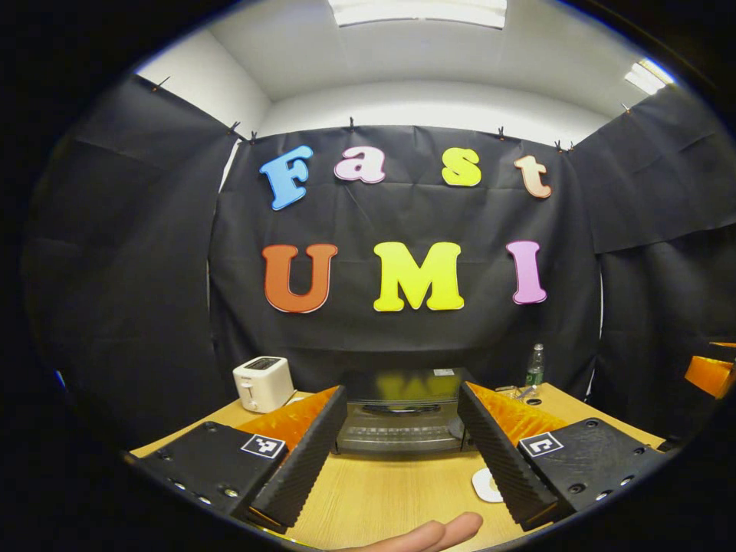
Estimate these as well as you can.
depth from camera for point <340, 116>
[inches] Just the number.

46.7

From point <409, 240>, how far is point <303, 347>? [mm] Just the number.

631

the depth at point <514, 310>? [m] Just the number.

0.837

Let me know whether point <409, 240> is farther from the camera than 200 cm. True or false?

false

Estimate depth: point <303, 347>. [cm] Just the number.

89.3

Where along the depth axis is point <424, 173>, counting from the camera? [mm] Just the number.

999

